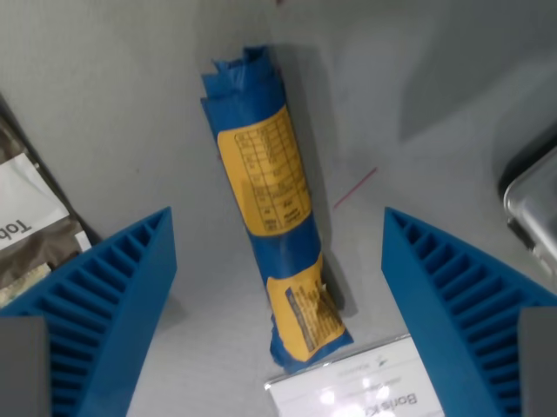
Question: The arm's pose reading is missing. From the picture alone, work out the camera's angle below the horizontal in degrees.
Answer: approx. 68 deg

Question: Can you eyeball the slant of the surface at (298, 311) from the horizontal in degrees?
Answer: approx. 2 deg

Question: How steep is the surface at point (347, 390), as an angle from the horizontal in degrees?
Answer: approx. 1 deg

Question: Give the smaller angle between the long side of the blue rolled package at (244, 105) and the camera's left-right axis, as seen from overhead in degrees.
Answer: approx. 74 deg

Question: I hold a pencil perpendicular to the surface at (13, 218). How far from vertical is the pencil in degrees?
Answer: approx. 3 deg

